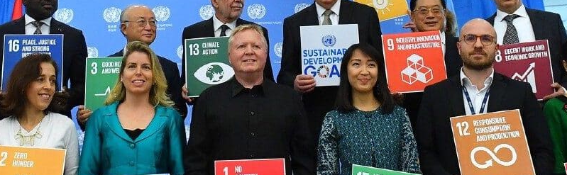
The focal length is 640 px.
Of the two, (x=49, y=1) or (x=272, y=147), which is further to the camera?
(x=49, y=1)

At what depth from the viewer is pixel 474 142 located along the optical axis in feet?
9.09

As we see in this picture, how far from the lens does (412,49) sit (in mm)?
3359

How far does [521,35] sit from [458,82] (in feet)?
3.03

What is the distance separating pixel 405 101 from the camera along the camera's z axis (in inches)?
139

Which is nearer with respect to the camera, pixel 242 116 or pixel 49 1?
pixel 242 116

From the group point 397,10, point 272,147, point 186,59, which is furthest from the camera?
point 397,10

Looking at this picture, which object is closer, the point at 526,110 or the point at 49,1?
the point at 526,110

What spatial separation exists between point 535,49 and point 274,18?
4.49 metres

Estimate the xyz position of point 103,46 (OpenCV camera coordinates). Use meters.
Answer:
(-2.07, -0.47, 7.28)

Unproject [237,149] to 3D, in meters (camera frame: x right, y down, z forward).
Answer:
(-0.21, 0.28, 2.90)

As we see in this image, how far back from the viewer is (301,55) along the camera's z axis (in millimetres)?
3496

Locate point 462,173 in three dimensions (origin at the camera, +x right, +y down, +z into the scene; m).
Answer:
(0.77, 0.37, 2.78)

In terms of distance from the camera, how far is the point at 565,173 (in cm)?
303

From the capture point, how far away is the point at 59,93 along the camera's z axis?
3395mm

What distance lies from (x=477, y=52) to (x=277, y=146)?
1.06 meters

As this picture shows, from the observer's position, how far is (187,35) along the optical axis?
4.11 meters

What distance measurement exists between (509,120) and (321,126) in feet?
2.83

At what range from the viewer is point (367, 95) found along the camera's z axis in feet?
10.1

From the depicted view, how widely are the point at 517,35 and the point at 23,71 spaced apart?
9.00 feet

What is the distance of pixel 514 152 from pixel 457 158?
0.27 meters

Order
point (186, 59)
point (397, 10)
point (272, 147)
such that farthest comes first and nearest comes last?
point (397, 10)
point (186, 59)
point (272, 147)

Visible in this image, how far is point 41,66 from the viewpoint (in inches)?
123
